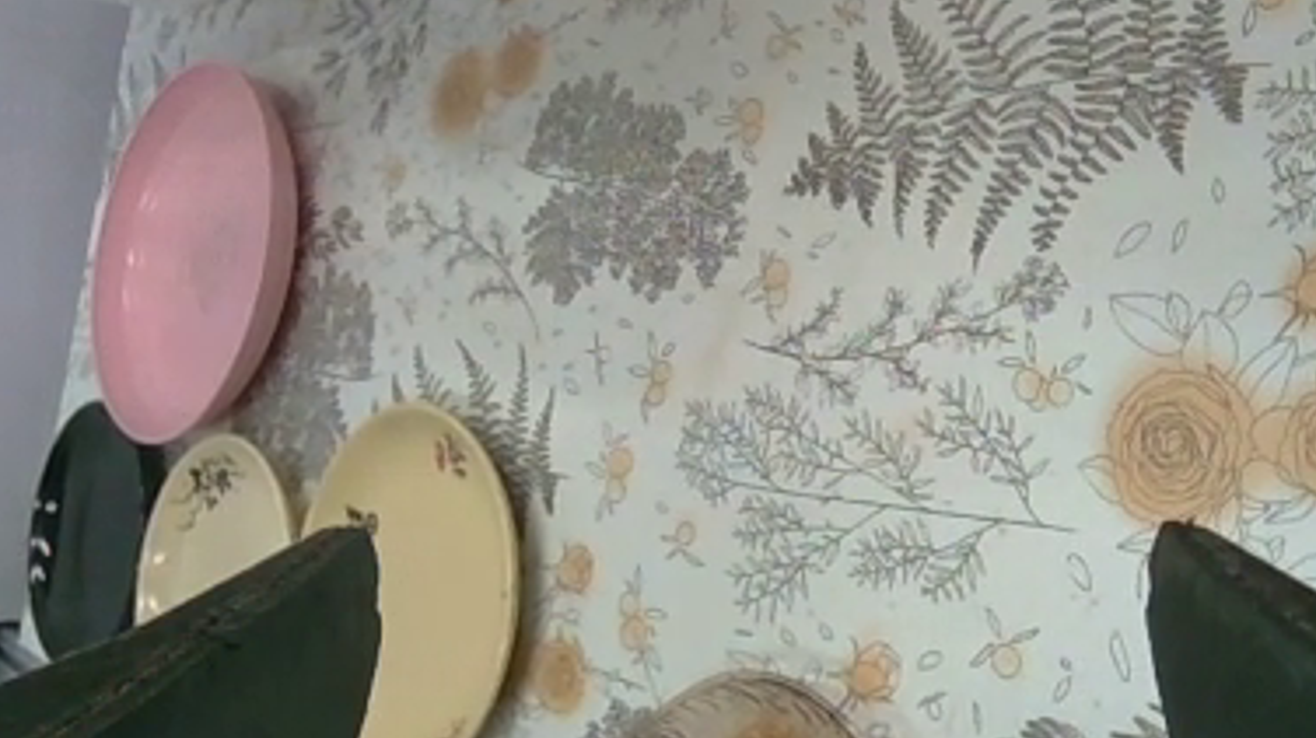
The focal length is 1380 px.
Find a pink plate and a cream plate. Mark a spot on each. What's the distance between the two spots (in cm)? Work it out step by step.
Pink plate: pixel (201, 211), depth ≈ 74.4 cm
Cream plate: pixel (411, 473), depth ≈ 57.2 cm
Gap in the image plane ≈ 20.6 cm
Depth gap = 74.4 - 57.2 = 17.2 cm
Total distance = √(gap in the image plane² + depth gap²) = √(20.6² + 17.2²) = 26.8 cm
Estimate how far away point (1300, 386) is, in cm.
33.5
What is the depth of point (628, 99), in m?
0.518
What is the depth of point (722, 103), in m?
0.483
